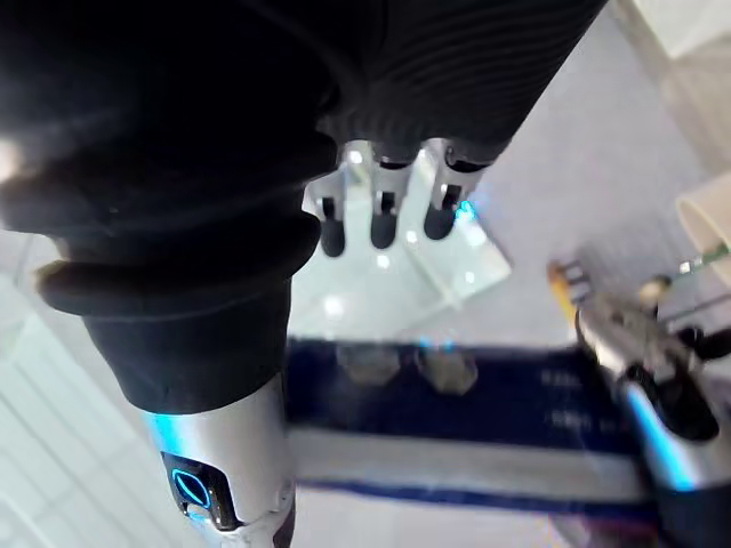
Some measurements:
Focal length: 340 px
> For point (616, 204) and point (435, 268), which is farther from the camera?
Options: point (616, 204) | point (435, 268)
point (435, 268)
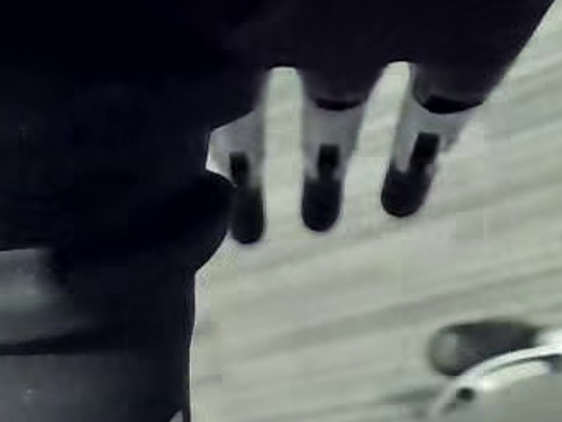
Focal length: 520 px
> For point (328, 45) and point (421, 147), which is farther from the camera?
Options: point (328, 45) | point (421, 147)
point (421, 147)
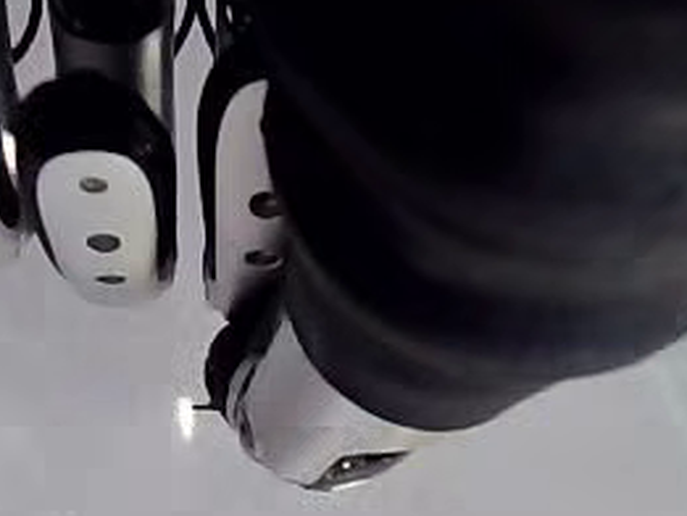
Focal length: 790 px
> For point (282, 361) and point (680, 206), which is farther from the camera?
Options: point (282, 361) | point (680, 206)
point (282, 361)
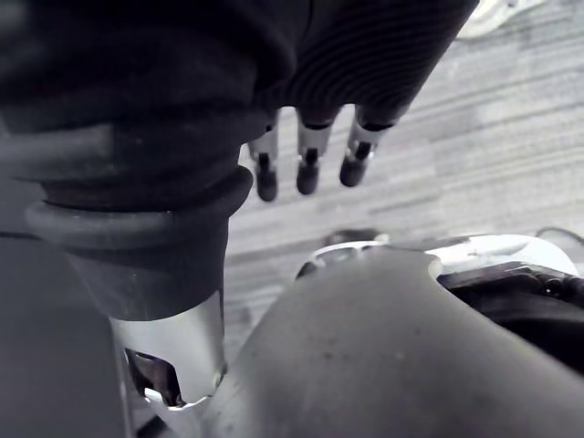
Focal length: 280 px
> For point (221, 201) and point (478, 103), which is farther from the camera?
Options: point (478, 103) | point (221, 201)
point (478, 103)
